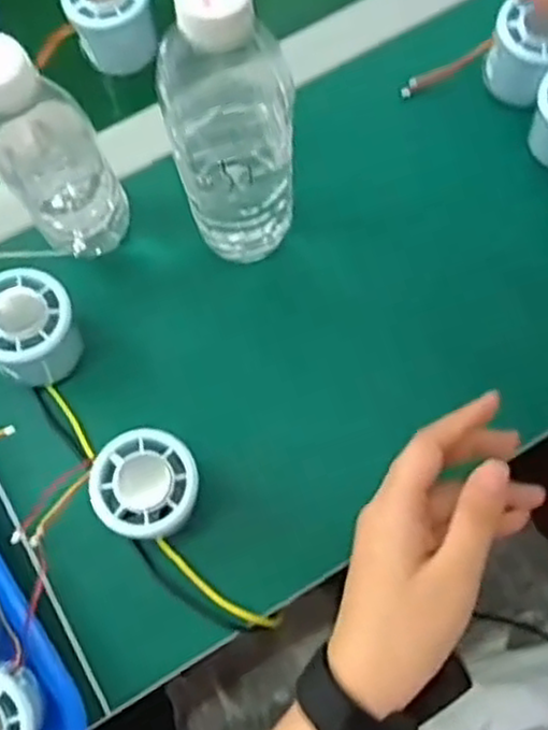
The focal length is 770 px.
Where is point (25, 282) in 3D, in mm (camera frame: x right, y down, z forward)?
(-146, -49, 452)

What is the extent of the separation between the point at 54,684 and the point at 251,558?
163 mm

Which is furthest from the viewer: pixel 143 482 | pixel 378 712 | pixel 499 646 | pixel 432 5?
pixel 499 646

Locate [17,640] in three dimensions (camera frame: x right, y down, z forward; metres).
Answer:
(-0.139, 0.149, 0.430)

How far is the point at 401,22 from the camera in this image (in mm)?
519

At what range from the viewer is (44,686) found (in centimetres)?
42.3

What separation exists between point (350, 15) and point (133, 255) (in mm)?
228

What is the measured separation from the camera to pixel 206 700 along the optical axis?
24.48 inches

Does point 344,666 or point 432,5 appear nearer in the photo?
point 344,666

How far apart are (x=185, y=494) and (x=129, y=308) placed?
0.153 meters

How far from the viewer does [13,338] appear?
44.1cm

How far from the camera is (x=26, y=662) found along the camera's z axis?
42.5cm

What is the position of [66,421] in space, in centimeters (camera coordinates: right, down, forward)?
(-13.2, 3.6, 49.6)

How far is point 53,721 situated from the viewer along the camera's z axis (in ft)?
1.372

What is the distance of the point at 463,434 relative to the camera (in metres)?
0.370

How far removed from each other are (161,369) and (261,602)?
0.575ft

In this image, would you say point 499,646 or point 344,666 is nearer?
point 344,666

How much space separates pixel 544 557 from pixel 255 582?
253mm

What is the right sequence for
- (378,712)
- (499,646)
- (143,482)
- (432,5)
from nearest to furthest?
(378,712)
(143,482)
(432,5)
(499,646)

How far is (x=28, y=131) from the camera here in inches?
17.79

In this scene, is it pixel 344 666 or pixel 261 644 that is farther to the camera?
pixel 261 644

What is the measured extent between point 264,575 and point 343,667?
203 millimetres

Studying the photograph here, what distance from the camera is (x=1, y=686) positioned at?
39.5 cm
